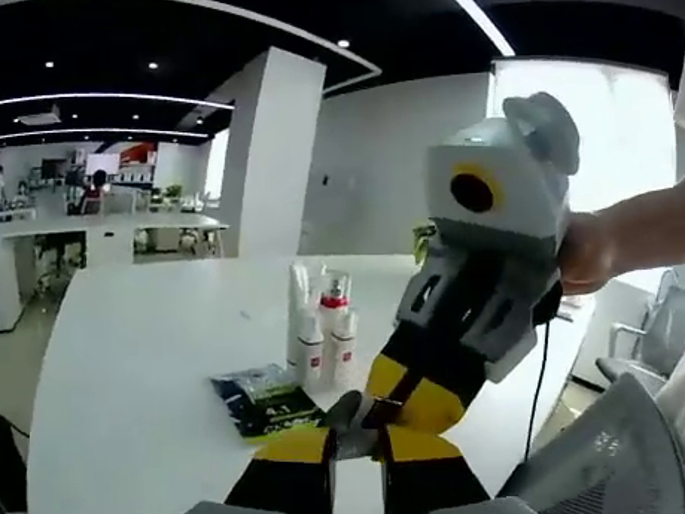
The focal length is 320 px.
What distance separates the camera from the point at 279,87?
277.5 cm

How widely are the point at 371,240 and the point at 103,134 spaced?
6.049 metres

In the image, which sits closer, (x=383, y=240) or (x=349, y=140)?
(x=383, y=240)

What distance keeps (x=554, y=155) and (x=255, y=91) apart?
3.219 meters

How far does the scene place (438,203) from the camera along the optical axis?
0.154 metres

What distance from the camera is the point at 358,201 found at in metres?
3.572

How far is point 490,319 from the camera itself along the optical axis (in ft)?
0.441

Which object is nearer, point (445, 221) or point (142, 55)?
point (445, 221)

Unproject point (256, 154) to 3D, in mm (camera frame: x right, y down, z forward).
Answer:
(-813, -984, 2805)

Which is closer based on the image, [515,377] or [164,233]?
[515,377]

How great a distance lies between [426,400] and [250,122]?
10.173 ft

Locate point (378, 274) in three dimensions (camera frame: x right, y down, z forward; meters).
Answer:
(0.147, 0.072, 1.263)

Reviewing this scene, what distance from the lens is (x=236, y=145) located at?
2.937m

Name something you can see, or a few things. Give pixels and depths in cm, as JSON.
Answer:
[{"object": "counter", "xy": [131, 353], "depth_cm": 42.7}]

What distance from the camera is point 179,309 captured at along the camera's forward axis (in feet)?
2.129

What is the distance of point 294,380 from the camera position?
431 millimetres

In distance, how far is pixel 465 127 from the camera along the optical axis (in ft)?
8.957

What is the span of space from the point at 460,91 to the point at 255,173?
2217 mm
